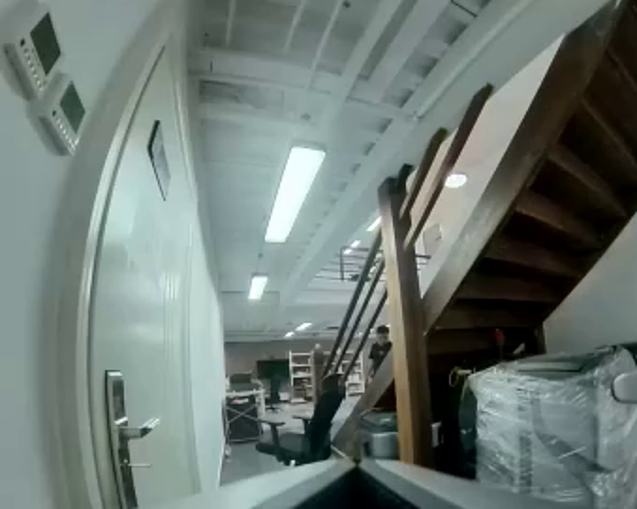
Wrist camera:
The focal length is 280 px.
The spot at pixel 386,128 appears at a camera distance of 1.707 meters.
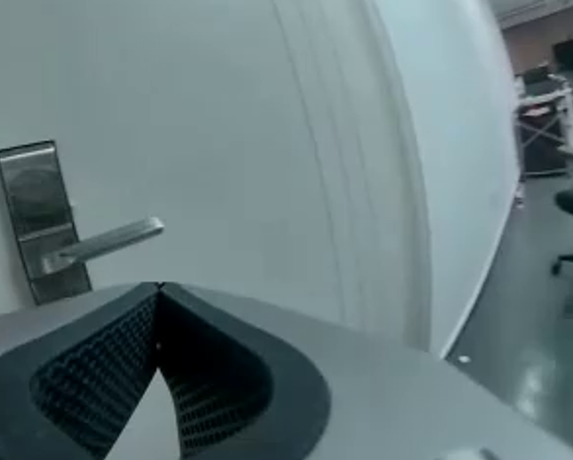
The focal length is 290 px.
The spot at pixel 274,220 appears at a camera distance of 0.481 meters.
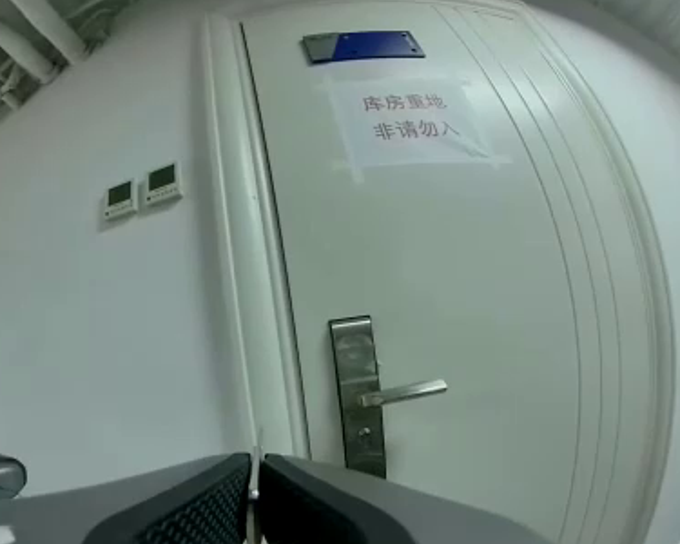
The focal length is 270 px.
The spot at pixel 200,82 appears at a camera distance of 0.552 meters.
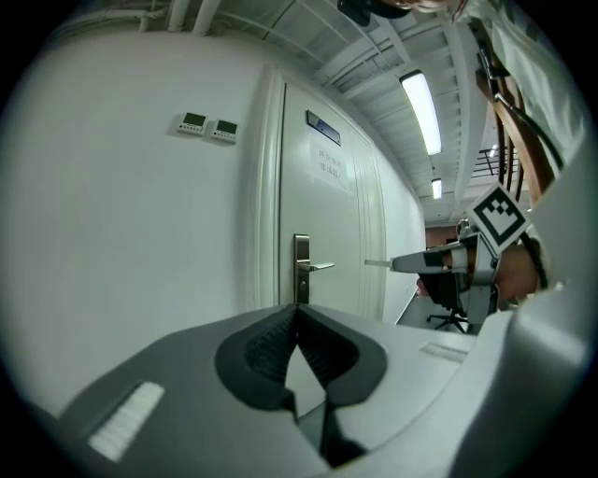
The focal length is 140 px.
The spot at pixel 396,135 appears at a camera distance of 1.285 meters.
